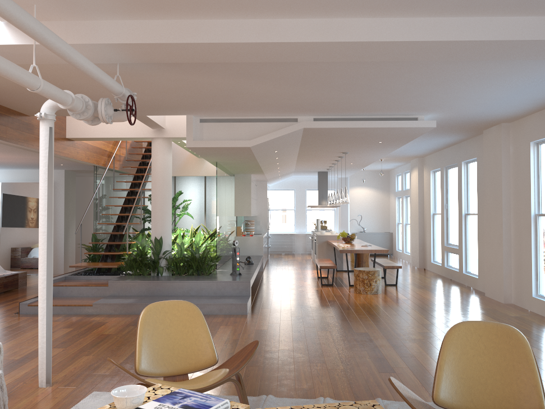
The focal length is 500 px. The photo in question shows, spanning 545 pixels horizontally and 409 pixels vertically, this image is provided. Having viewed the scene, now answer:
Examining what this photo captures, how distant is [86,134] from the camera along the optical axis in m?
8.01

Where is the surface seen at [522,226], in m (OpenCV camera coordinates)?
(3.57, 0.32, 7.10)

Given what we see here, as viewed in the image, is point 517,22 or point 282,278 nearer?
point 517,22

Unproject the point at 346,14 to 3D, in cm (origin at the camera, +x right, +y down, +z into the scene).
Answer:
(54, -137, 359)

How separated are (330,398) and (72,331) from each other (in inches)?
136

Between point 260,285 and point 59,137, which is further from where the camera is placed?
point 260,285

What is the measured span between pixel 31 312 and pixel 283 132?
4.20 meters

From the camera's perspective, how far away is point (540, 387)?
8.37 ft

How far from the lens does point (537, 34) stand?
11.9ft

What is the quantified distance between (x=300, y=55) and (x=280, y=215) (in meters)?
12.9

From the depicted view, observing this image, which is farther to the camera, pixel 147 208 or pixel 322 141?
pixel 147 208

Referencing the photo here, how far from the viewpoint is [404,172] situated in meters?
14.2

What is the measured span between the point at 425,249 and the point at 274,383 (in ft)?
29.0

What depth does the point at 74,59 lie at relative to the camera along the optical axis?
10.9 feet

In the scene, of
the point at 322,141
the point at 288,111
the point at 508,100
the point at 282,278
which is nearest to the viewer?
the point at 508,100

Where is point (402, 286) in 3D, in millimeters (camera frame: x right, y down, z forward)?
(2395, 1512, 9150)

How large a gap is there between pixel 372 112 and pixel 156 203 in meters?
3.68

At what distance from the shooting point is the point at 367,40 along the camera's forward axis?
12.0 feet

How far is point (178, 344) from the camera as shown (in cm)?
343

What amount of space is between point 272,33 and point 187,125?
11.1 feet

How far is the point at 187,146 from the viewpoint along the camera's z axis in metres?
6.84

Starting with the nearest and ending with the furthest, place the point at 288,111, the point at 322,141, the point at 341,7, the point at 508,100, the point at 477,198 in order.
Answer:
the point at 341,7, the point at 508,100, the point at 288,111, the point at 322,141, the point at 477,198

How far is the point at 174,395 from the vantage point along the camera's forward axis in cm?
219
